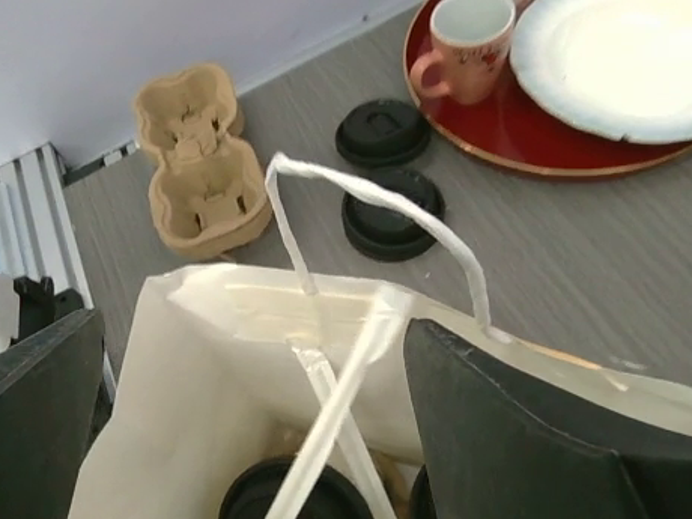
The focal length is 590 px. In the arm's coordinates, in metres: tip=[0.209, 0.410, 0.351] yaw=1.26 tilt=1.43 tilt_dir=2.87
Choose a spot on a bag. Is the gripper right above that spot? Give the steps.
Bag: at (235, 351)
Going straight down, the gripper lands at: (323, 446)
Gap right in the picture ≈ -0.040 m
Gap up in the picture ≈ 0.047 m
Picture right, in the arm's axes = (cos(yaw), sin(yaw)) = (cos(1.26), sin(1.26)) = (0.306, 0.952)
Picture up, in the arm's axes = (-sin(yaw), cos(yaw)) = (-0.952, 0.306)
Move = gap right × picture right + gap up × picture up = -0.040 × (0.306, 0.952) + 0.047 × (-0.952, 0.306) = (-0.057, -0.024) m
Goal = tip + move = (0.209, 0.410) + (-0.057, -0.024) = (0.152, 0.386) m
Length of the move = √((-0.057)² + (-0.024)²) = 0.062 m
Lined up (within 0.02 m)? 0.062 ≥ 0.02, so no
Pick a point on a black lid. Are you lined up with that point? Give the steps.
Black lid: at (385, 133)
Going straight down, the gripper lands at: (323, 446)
Gap right in the picture ≈ 0.047 m
Gap up in the picture ≈ 0.323 m
Picture right, in the arm's axes = (cos(yaw), sin(yaw)) = (cos(1.26), sin(1.26)) = (0.306, 0.952)
Picture up, in the arm's axes = (-sin(yaw), cos(yaw)) = (-0.952, 0.306)
Move = gap right × picture right + gap up × picture up = 0.047 × (0.306, 0.952) + 0.323 × (-0.952, 0.306) = (-0.293, 0.144) m
Goal = tip + move = (0.209, 0.410) + (-0.293, 0.144) = (-0.084, 0.554) m
Length of the move = √((-0.293)² + 0.144²) = 0.326 m
Lined up (within 0.02 m)? 0.326 ≥ 0.02, so no
